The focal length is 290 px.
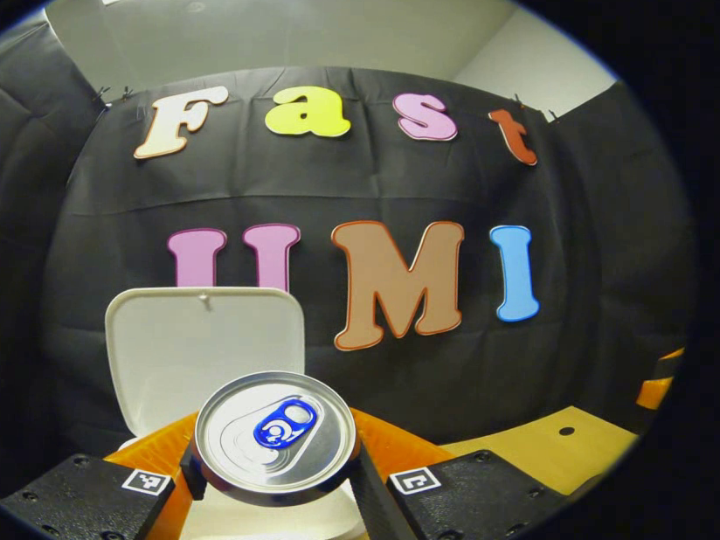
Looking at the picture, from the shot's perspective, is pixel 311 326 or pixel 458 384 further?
pixel 458 384

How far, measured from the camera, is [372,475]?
7.6 centimetres

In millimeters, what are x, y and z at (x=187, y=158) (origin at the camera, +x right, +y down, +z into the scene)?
(-418, -337, 554)

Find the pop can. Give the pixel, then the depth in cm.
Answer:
(274,436), 9.2 cm

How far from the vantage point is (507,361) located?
2.118ft

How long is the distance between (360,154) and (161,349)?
64.4cm

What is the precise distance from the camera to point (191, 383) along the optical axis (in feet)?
0.646

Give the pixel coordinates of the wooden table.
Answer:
(543, 453)

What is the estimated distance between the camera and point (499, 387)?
25.45 inches

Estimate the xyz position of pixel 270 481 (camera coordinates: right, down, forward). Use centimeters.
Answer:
(-2.7, 9.5, 7.5)

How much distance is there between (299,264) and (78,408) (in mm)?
776

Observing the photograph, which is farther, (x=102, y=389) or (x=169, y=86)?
(x=169, y=86)

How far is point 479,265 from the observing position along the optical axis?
0.661 m

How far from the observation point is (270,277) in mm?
568

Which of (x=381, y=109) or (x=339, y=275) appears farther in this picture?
(x=381, y=109)

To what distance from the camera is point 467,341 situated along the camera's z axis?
25.76 inches

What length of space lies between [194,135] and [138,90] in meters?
0.453

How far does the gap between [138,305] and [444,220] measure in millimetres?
636

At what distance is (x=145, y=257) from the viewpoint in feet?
1.667
